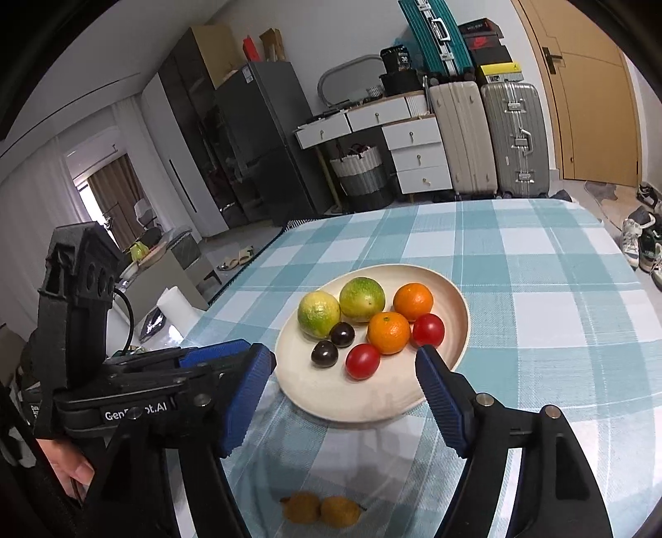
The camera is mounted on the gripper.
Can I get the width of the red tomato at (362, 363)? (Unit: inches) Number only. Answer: 1.3
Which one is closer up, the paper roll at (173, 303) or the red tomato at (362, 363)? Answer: red tomato
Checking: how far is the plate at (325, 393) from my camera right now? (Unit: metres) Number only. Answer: 0.219
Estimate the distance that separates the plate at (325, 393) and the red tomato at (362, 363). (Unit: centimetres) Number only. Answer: 4.8
